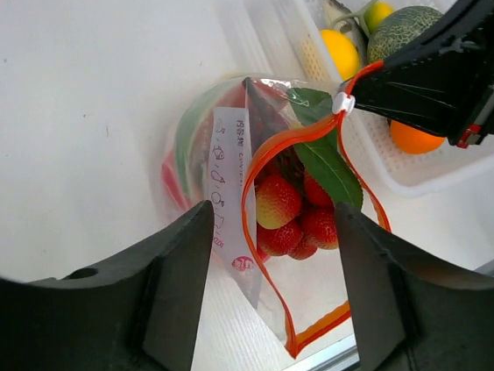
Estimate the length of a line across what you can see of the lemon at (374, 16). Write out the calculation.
Physical size ≈ 4.5 cm
Opposite edges: (367, 24), (387, 3)
Size in the image = sqrt((387 - 367)^2 + (24 - 3)^2) = 29 px
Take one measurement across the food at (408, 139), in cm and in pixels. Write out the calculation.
Physical size ≈ 6.3 cm
Opposite edges: (391, 133), (435, 148)
Size in the image = sqrt((435 - 391)^2 + (148 - 133)^2) = 46 px
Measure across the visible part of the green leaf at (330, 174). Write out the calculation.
Physical size ≈ 2.4 cm
Opposite edges: (318, 183), (346, 163)
Size in the image = sqrt((346 - 318)^2 + (183 - 163)^2) = 34 px
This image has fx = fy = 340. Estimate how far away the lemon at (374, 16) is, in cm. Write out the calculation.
Distance = focal length * physical size / size in the image = 340 * 4.5 / 29 = 52.8 cm
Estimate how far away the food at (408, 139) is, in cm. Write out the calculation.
Distance = focal length * physical size / size in the image = 340 * 6.3 / 46 = 46.6 cm
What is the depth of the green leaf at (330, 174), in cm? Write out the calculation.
Distance = focal length * physical size / size in the image = 340 * 2.4 / 34 = 24.0 cm
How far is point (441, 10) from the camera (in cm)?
51.7
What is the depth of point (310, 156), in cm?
23.5
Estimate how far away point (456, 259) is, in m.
0.491
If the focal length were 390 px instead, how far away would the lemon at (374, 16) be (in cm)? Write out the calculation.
Distance = focal length * physical size / size in the image = 390 * 4.5 / 29 = 60.5 cm
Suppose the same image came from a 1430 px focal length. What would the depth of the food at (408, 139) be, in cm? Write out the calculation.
Distance = focal length * physical size / size in the image = 1430 * 6.3 / 46 = 195.8 cm
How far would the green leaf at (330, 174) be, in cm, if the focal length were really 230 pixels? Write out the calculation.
Distance = focal length * physical size / size in the image = 230 * 2.4 / 34 = 16.2 cm
